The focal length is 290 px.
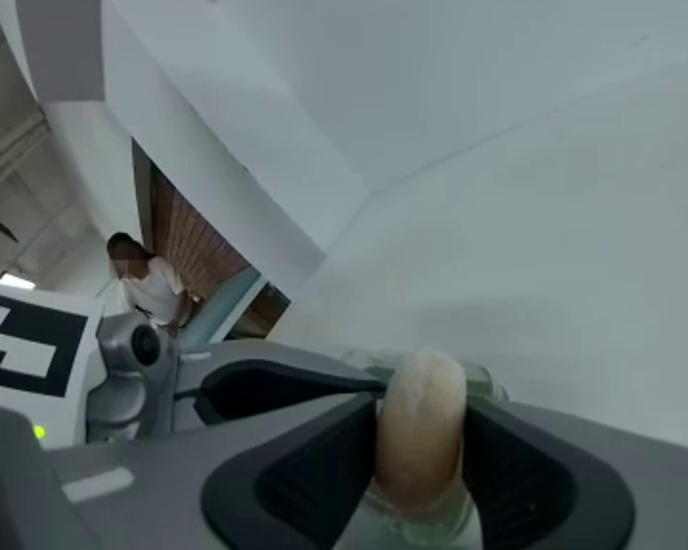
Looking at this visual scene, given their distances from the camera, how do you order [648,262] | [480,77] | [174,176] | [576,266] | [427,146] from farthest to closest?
[174,176] → [427,146] → [480,77] → [576,266] → [648,262]

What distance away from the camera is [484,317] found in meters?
0.19

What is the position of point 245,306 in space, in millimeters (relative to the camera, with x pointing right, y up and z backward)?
(-401, -129, -1197)

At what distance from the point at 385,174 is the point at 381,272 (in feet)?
1.08

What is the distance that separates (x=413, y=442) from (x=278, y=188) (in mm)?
501

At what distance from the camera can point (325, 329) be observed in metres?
0.35

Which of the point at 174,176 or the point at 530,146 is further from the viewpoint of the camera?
the point at 174,176

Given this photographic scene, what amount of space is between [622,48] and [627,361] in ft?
1.34

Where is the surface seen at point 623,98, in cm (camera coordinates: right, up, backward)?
(32.4, 21.5, -20.6)

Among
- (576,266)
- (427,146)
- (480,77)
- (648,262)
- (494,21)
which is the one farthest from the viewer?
(427,146)

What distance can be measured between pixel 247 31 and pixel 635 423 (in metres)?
0.78

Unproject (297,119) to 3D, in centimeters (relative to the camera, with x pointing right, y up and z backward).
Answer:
(-10.6, 31.5, -55.9)

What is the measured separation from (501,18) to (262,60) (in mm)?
470

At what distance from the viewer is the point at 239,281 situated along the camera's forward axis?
1420mm

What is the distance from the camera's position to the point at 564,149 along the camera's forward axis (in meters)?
0.24

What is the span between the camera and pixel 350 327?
0.32 m

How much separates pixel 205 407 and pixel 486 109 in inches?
19.60

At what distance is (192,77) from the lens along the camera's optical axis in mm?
447

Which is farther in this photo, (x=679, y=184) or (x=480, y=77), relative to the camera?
(x=480, y=77)

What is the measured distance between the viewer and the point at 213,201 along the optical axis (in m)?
0.69

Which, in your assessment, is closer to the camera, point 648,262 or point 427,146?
point 648,262

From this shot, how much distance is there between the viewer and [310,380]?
150mm

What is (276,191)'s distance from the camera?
519mm
